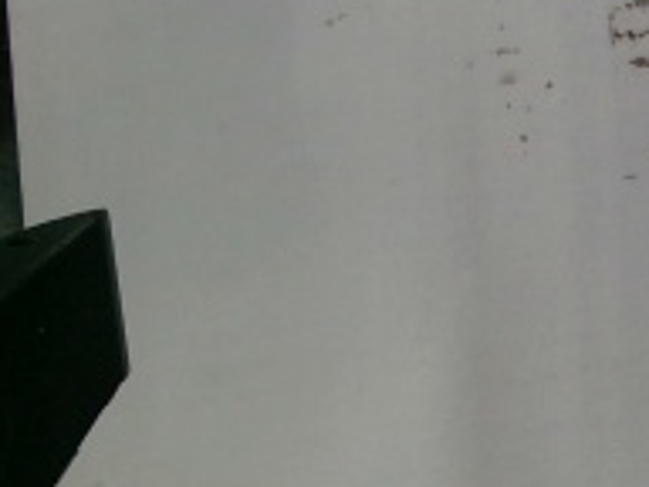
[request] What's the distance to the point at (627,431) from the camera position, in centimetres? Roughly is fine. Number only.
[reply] 26
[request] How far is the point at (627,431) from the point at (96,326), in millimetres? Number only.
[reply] 224
